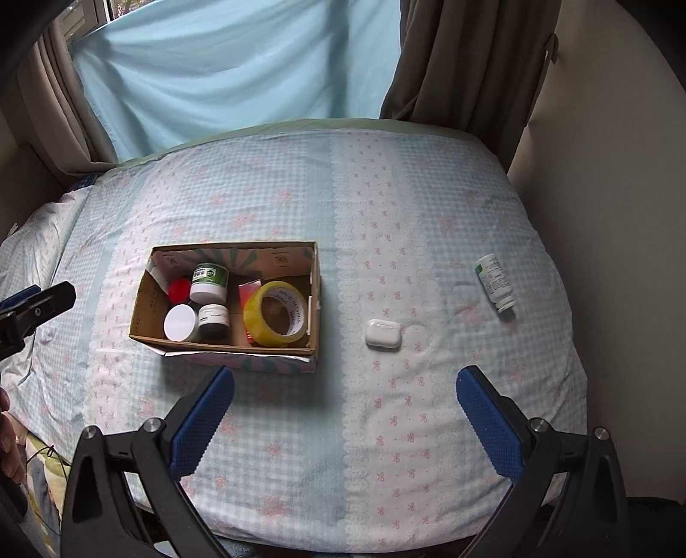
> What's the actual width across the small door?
not in frame
> Point to the bedspread, then give the depth in mm.
<429, 215>, 530 millimetres
> Point to a cardboard box.
<142, 309>
> Depth of the toppled pill bottle from the viewer?
about 421 millimetres
> How wide does the hand have to open to take the white earbud case?
about 59 millimetres
